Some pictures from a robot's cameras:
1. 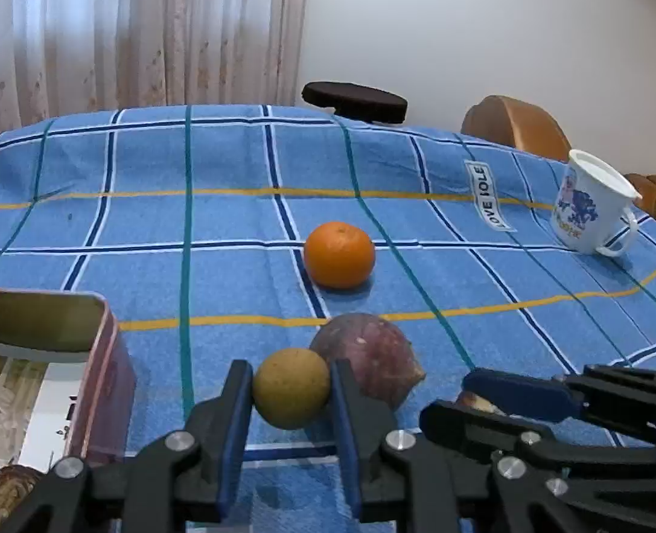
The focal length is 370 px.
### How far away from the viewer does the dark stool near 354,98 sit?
Its depth is about 73.0 inches.

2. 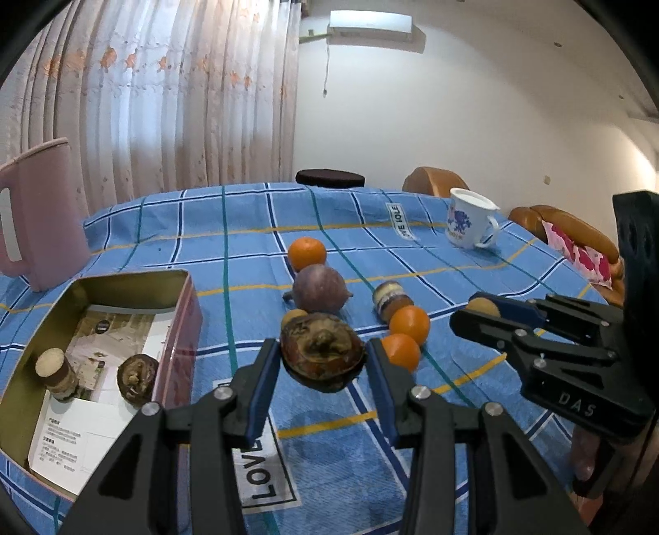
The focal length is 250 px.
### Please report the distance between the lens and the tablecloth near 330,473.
4.4 inches, roughly.

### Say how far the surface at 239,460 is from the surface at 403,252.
That's roughly 13.5 inches.

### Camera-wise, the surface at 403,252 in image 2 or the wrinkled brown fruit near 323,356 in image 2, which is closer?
The nearer one is the wrinkled brown fruit near 323,356 in image 2.

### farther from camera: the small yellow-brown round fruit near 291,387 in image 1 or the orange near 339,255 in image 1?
The orange is deeper.

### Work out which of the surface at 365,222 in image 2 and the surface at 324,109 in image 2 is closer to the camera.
Should be the surface at 365,222 in image 2.

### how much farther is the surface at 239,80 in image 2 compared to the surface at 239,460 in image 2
Close to 44.2 inches.

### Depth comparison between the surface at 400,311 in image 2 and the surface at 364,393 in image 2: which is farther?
The surface at 400,311 in image 2 is farther.

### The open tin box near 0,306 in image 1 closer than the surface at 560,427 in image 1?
Yes.

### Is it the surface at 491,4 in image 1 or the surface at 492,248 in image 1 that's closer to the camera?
The surface at 492,248 in image 1, I think.

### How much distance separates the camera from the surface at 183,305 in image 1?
Close to 7.8 inches.

